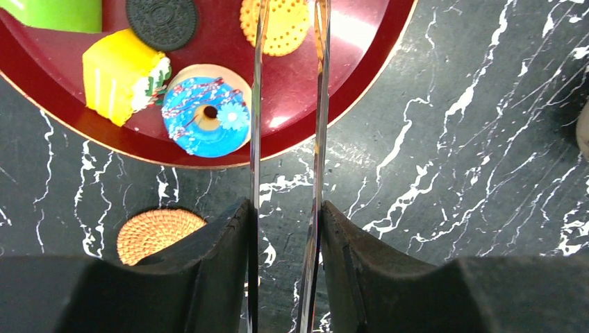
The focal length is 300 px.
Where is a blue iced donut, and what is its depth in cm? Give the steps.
Location: (209, 88)
Edges: (206, 64), (206, 157)
Span in pixels = 157 - 64 = 93 px
Actual span ≈ 6.6 cm
Distance = focal length · actual span / span in pixels = 300 · 6.6 / 93 = 21.3 cm
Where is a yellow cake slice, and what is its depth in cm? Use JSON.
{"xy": [128, 69], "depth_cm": 18.6}
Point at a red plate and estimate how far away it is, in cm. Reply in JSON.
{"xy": [42, 52], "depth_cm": 21.5}
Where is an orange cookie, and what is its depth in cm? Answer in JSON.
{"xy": [287, 30], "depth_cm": 20.8}
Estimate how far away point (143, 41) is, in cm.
20.4
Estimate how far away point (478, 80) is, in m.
0.248
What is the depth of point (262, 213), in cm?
29.3
